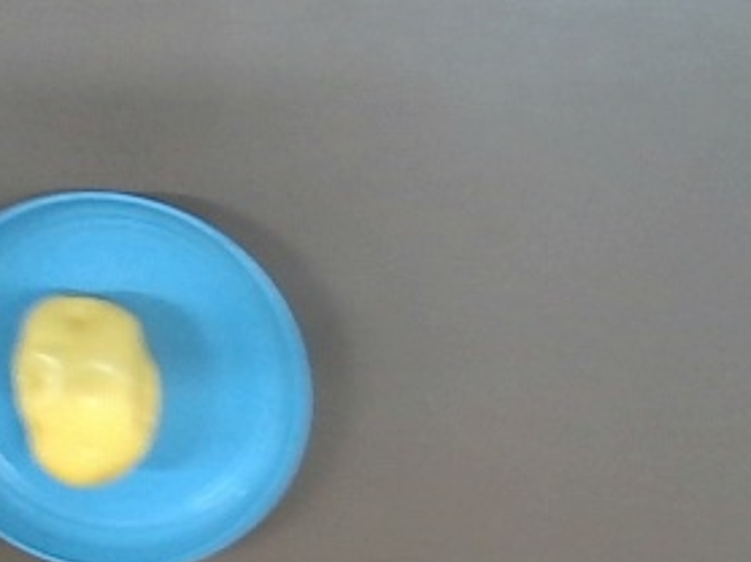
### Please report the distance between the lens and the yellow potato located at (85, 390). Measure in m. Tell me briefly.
The yellow potato located at (85, 390) appears at a camera distance of 0.48 meters.

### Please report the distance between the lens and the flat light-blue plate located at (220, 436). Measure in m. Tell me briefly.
The flat light-blue plate located at (220, 436) appears at a camera distance of 0.53 meters.

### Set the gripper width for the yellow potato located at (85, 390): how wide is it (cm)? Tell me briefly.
For the yellow potato located at (85, 390), the width is 7 centimeters.

